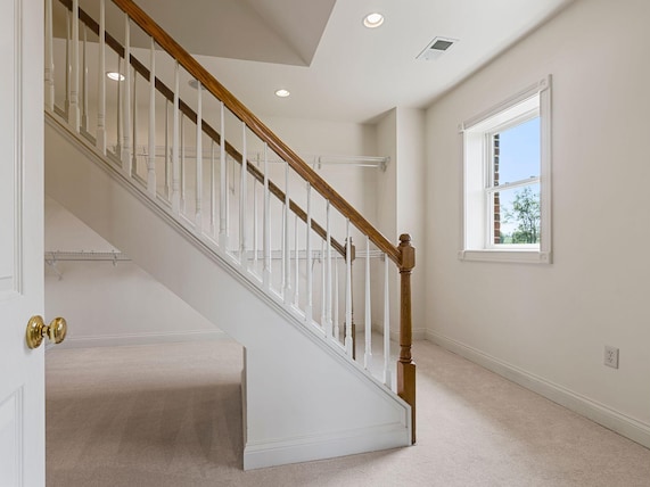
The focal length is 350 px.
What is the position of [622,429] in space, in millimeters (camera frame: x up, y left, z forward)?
(-1030, -1639, 2014)

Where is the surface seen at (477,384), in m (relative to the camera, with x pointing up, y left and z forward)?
(-1.05, -1.13, 2.67)

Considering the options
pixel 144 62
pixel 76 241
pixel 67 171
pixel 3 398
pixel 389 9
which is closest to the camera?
pixel 3 398

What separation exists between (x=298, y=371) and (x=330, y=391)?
0.66 feet

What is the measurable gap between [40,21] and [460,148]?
3183 millimetres

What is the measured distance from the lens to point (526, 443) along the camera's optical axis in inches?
74.9

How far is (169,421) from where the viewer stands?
2.04 meters

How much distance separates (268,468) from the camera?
1.63 metres

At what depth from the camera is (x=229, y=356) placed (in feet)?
10.7

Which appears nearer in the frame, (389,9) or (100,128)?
(100,128)

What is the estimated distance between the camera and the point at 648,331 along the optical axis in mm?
1895

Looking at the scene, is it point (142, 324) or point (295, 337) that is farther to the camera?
point (142, 324)

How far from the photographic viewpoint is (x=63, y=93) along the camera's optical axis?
3318 millimetres

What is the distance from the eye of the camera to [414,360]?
3.17 metres

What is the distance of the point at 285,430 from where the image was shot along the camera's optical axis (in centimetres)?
168

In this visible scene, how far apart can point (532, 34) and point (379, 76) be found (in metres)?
1.13

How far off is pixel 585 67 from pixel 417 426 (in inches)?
93.5

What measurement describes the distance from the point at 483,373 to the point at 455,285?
0.84 metres

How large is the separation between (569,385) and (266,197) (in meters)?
2.26

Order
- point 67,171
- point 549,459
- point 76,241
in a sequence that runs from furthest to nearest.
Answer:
point 76,241, point 549,459, point 67,171

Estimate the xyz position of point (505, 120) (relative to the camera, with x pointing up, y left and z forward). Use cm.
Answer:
(102, -149, 296)

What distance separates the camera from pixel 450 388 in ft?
8.47

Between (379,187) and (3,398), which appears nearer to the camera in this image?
(3,398)
